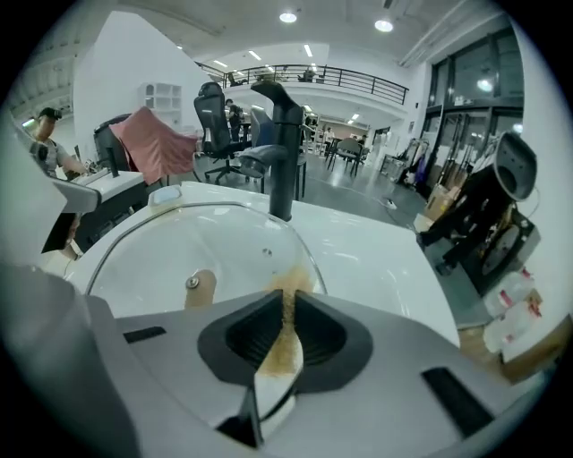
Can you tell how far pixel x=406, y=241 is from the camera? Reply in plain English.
It's about 21.0 cm away.
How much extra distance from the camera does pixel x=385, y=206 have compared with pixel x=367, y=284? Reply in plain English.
Around 142.1 cm, I think.
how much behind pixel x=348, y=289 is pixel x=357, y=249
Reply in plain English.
5.0 cm more distance.
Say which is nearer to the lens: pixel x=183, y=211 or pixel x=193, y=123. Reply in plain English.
Pixel x=183, y=211 is in front.
